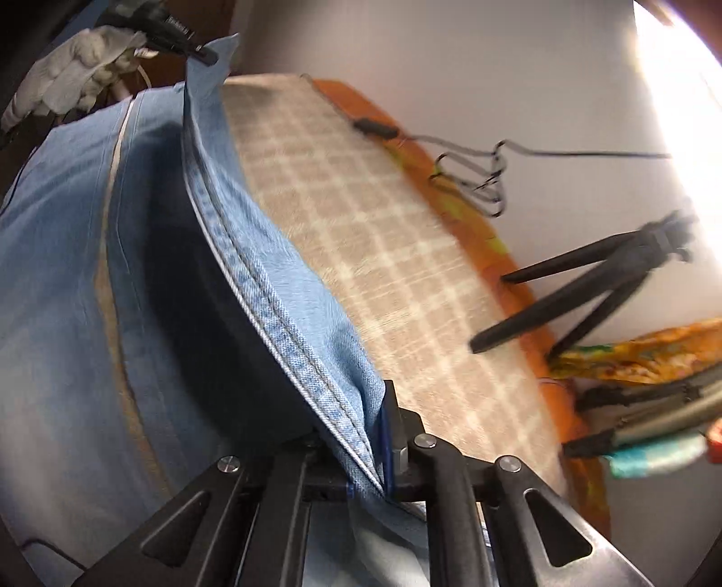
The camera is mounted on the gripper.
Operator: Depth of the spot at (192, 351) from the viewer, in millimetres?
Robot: about 127 millimeters
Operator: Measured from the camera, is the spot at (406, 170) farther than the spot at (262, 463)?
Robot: yes
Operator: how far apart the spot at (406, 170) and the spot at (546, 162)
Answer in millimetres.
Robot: about 159 millimeters
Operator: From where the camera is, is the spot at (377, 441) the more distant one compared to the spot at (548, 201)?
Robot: no
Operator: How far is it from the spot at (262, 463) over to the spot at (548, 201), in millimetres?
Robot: about 298 millimeters
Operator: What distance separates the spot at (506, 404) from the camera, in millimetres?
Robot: about 209 millimeters
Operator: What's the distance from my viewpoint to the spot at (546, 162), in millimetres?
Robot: about 197 millimeters
